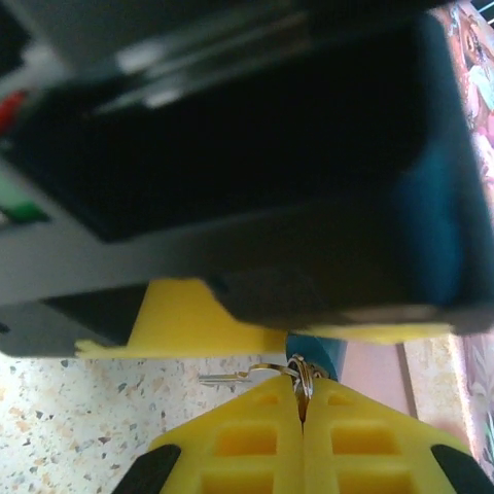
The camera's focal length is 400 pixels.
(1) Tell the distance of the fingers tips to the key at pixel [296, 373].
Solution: 0.3 inches
